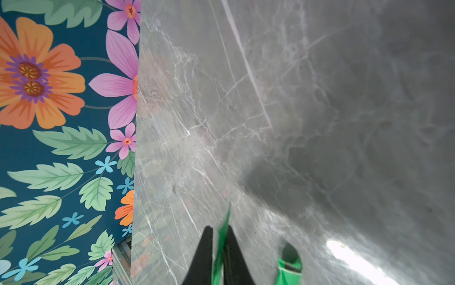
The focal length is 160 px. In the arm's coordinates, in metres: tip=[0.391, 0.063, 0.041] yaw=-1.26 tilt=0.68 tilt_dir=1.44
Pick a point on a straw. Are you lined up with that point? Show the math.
Straw: at (226, 216)
Spot straight below the gripper: (240, 212)
Offset right in the picture: about -0.012 m
Offset up in the picture: about -0.009 m
Picture right, in the arm's axes = (cos(yaw), sin(yaw)) = (cos(-1.26), sin(-1.26)) = (0.306, -0.952)
Picture up, in the arm's axes = (-sin(yaw), cos(yaw)) = (0.952, 0.306)
Move = offset right * picture right + offset up * picture up = -0.012 * (0.306, -0.952) + (-0.009) * (0.952, 0.306) = (-0.012, 0.009) m
New position = tip + move = (0.391, 0.063) + (-0.012, 0.009) = (0.379, 0.072) m
Distance to move = sqrt((-0.012)^2 + 0.009^2) = 0.015 m
Lined up (within 0.02 m)? 0.015 < 0.02, so yes
